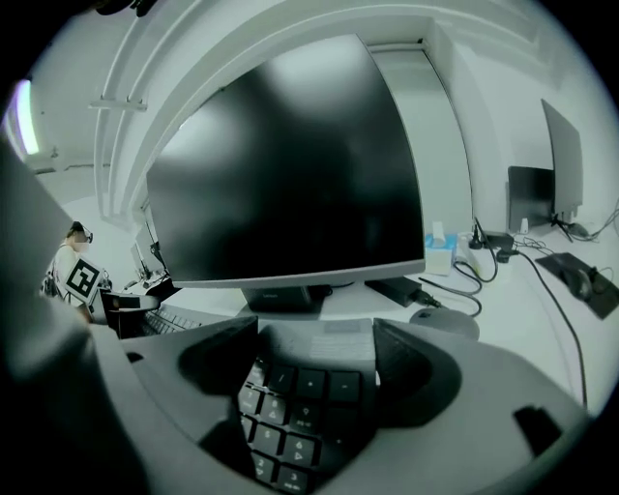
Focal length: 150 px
If I'm looking through this camera, how far away is the spot at pixel (x=448, y=253) in inches?
=> 10.1 in.
If I'm looking through this camera, how far away is the spot at pixel (x=433, y=246) in inches?
=> 11.3 in.
If I'm looking through this camera, how far away is the spot at pixel (x=339, y=138) in inches?
=> 5.1 in.
If I'm looking through this camera, how far away is the spot at pixel (x=228, y=149) in inches?
=> 6.4 in.
